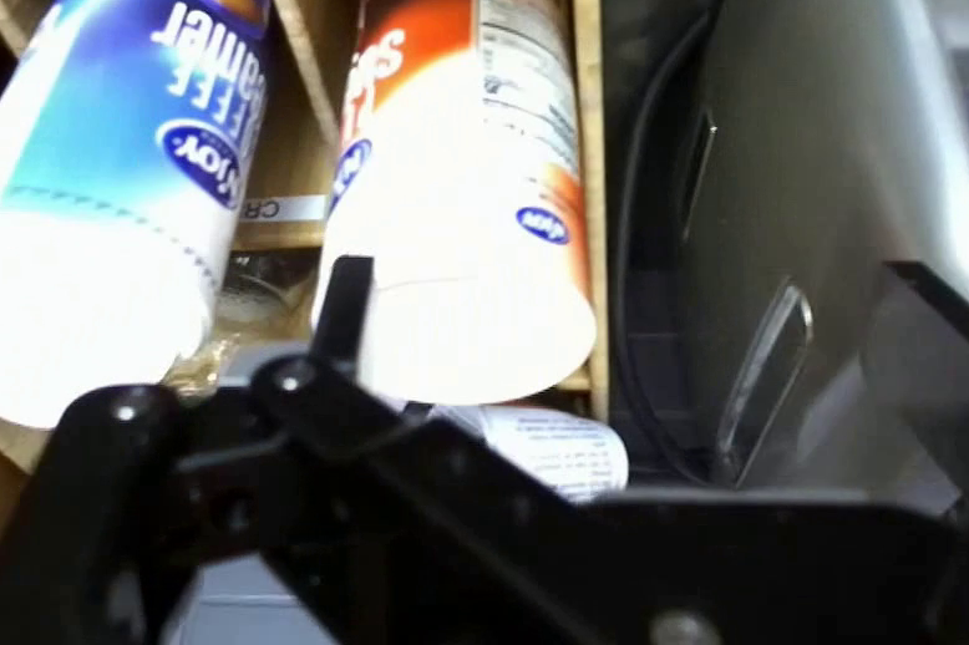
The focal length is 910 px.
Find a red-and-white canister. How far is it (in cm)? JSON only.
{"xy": [466, 248], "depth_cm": 22.3}
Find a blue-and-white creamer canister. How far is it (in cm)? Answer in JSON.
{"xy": [96, 161], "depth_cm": 23.6}
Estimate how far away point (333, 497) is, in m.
0.098
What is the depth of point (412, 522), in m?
0.086
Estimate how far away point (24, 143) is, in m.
0.235
